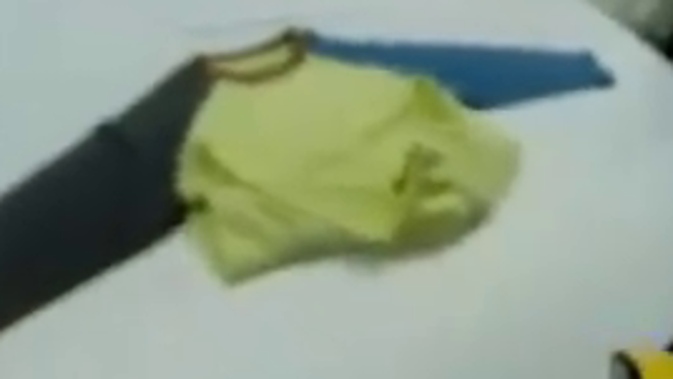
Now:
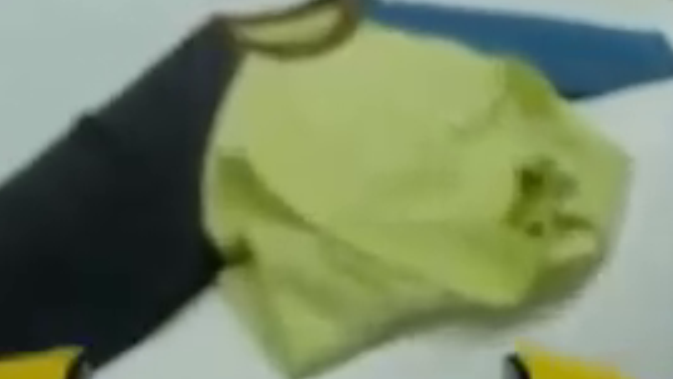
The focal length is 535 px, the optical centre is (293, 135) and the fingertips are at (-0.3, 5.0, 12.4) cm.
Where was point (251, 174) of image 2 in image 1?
[212, 157]
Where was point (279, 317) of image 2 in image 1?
[221, 245]
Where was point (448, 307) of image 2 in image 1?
[343, 241]
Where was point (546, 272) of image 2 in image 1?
[416, 219]
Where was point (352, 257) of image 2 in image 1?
[278, 208]
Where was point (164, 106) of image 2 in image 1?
[156, 116]
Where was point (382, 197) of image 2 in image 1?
[305, 171]
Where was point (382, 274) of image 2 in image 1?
[298, 219]
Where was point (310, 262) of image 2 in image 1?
[248, 211]
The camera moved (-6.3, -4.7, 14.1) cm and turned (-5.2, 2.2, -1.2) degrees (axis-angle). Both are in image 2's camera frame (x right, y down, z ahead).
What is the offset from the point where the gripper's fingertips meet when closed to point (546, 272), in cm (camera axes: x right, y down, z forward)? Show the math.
In image 1: (416, 219)
Lens distortion: too large to triangulate
Depth by eye ≈ 27.2 cm
Right of the camera ≈ 14.3 cm
Down from the camera ≈ 7.7 cm
Offset = (right, down, depth) - fingertips = (14.3, 7.7, 27.2) - (-0.3, 5.0, 12.4) = (14.6, 2.7, 14.8) cm
Between the fingers? no
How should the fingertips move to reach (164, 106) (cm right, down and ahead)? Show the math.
In image 1: (156, 116)
Lens distortion: small
With the camera's turn undone = (156, 116) rotated by (5.2, -2.2, 1.2) degrees = (134, 63)
Shift in y = 63 - 106 = -43 px
Pixels from centre = 63 - 135 = -72 px
Depth = (focal length × move down - pixels from centre × move ahead) / shift = (535 × (-4.7) - (-72) × 14.1) / (-43) = (-2514.5 - (-1015.2)) / (-43) = -1499.3 / (-43) = 34.9 cm
Right of the camera = (x - centre x) × depth / focal length = (164 - 293) × 34.9 / 535 = -8.4 cm
Down from the camera = (y - centre y) × depth / focal length = (106 - 135) × 34.9 / 535 = -1.9 cm
Offset = (right, down, depth) - fingertips = (-8.4, -1.9, 34.9) - (-0.3, 5.0, 12.4) = (-8.1, -6.9, 22.5) cm
Between the fingers? no
